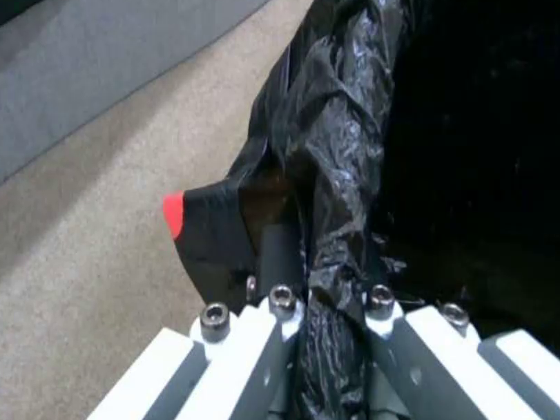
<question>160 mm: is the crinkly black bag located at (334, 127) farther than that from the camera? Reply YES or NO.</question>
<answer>NO.</answer>
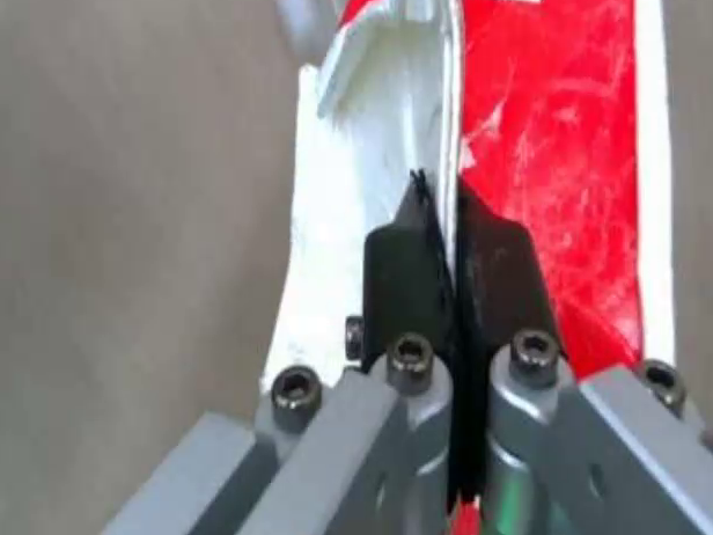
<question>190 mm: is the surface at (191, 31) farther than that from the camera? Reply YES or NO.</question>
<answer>YES.</answer>
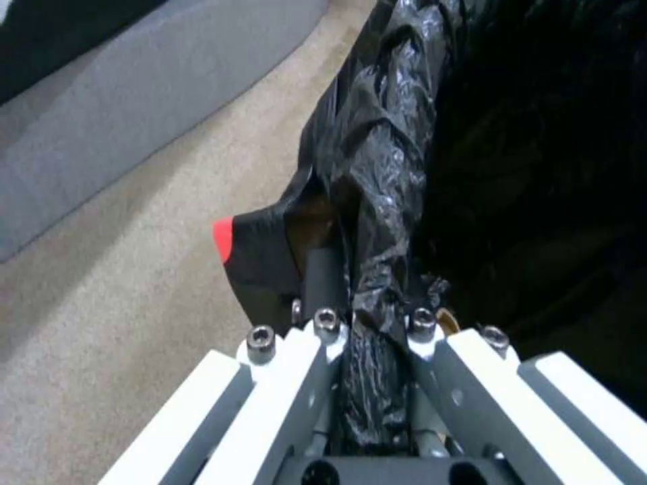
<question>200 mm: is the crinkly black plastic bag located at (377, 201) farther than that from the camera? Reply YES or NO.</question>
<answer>NO.</answer>
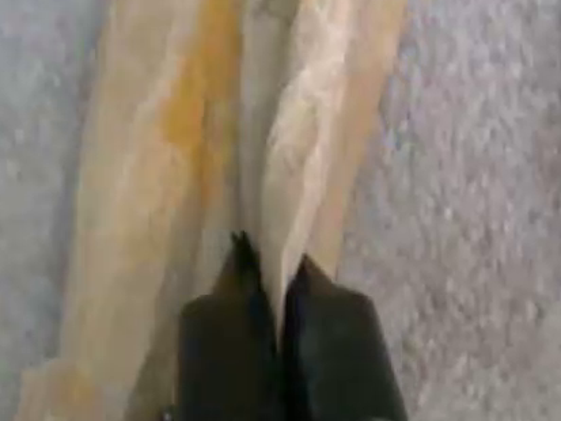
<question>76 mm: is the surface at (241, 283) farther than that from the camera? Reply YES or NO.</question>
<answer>YES.</answer>
